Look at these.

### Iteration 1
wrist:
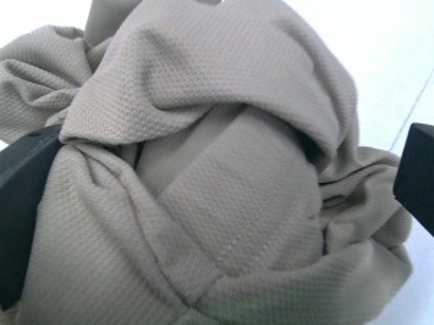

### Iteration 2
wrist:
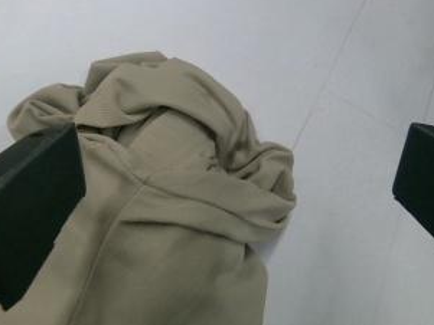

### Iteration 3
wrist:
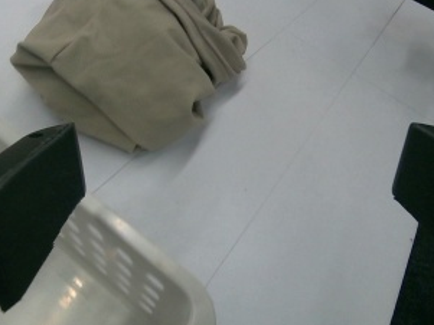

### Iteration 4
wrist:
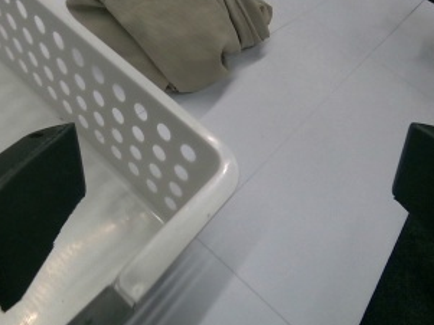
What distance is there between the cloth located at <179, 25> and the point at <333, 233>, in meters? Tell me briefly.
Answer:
0.181 m or so.
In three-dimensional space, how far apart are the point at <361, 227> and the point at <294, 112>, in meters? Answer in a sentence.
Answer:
I get 0.110 m.
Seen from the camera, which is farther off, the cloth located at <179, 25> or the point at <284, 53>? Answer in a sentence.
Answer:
I think the point at <284, 53>.
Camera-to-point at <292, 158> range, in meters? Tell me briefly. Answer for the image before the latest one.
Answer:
Estimated at 0.254 m.
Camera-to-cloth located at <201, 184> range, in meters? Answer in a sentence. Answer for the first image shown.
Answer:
The cloth located at <201, 184> sits about 0.061 m away.
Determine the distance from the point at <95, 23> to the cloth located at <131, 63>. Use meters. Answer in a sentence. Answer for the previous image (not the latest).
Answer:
The distance is about 0.033 m.
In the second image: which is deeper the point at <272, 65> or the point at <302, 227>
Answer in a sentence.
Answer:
The point at <272, 65> is deeper.
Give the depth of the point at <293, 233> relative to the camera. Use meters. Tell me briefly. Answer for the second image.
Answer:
Maybe 0.209 m.
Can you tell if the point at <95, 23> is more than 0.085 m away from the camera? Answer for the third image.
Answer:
yes
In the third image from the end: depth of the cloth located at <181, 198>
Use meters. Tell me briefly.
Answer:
Estimated at 0.124 m.
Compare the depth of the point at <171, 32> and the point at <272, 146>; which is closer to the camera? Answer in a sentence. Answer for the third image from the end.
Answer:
The point at <272, 146> is nearer.
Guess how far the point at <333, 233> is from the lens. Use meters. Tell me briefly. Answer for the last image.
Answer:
Maybe 0.216 m.
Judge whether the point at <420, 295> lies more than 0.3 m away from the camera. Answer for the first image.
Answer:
no
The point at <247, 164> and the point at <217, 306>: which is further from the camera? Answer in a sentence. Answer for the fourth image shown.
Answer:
It would be the point at <247, 164>.
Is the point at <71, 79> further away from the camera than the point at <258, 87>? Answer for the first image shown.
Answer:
yes
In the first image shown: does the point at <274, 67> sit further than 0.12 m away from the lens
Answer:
no
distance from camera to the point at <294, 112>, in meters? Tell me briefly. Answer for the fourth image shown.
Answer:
0.275 m.
